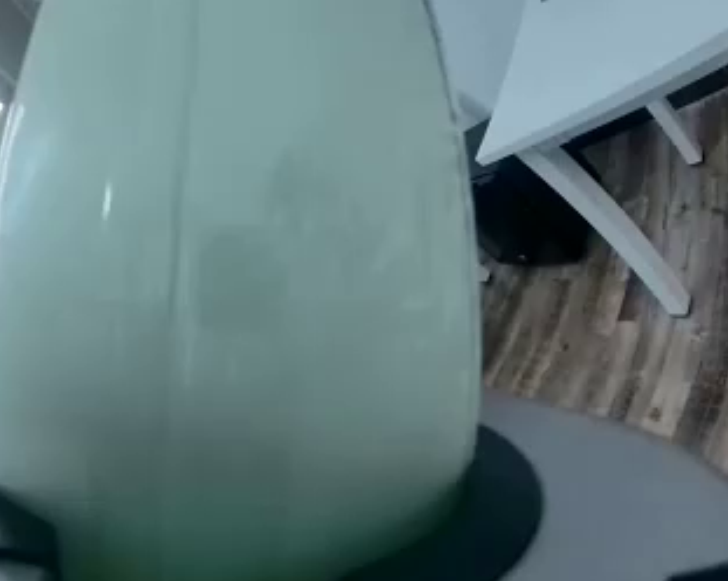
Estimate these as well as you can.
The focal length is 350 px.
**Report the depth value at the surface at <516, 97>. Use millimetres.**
Approximately 690 millimetres

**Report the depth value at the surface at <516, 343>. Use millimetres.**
Approximately 1472 millimetres

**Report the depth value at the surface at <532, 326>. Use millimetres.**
Approximately 1446 millimetres

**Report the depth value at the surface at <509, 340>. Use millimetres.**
Approximately 1508 millimetres

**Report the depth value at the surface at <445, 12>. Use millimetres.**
Approximately 1175 millimetres

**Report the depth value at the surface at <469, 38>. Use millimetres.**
Approximately 1263 millimetres

